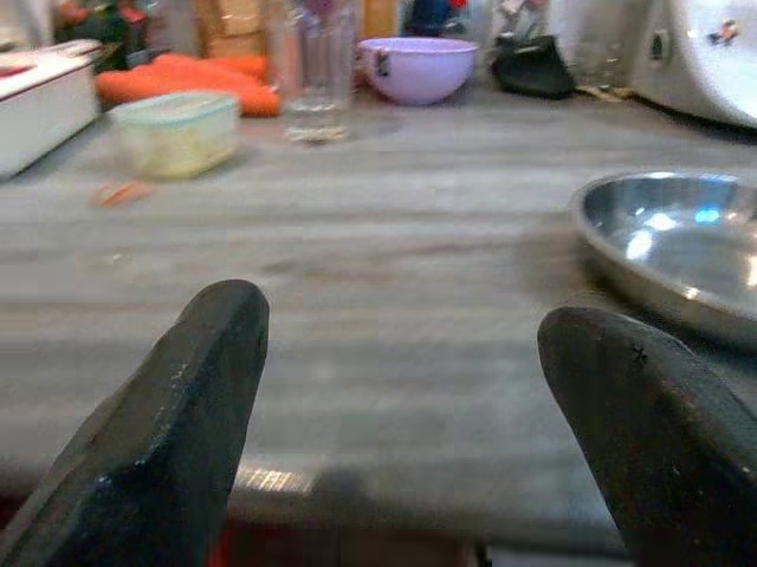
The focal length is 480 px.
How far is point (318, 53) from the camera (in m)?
0.39
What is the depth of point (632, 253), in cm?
24.5
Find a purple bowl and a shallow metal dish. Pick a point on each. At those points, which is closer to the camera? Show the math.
Purple bowl: pixel (395, 76), depth ≈ 54.1 cm
Shallow metal dish: pixel (671, 236), depth ≈ 25.0 cm
Depths: 25.0 < 54.1
Closer to the camera: shallow metal dish
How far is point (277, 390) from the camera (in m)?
0.17
